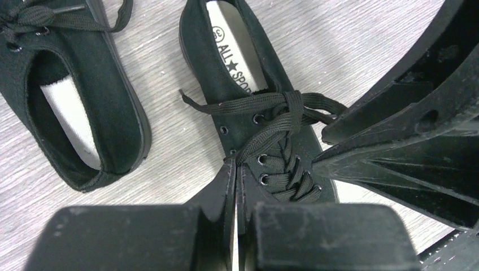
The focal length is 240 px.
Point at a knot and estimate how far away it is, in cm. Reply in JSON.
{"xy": [293, 97], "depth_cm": 15.3}
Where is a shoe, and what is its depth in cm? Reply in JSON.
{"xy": [69, 94], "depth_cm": 18.6}
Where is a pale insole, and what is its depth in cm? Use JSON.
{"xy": [230, 32], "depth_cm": 20.1}
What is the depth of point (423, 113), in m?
0.088
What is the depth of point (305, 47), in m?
0.234
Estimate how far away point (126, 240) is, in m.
0.031
